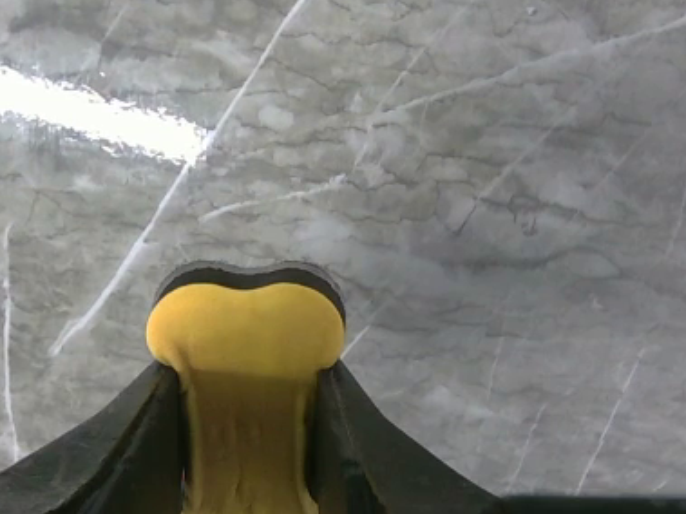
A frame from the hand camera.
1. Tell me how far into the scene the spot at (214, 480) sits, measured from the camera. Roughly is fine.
5 inches
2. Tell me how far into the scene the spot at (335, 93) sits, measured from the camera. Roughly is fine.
8 inches
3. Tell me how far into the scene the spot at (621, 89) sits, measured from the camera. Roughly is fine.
8 inches
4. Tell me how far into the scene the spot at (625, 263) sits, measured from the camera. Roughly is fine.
9 inches
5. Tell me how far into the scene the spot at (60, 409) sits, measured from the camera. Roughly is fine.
10 inches
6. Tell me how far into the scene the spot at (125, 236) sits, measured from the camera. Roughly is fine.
9 inches
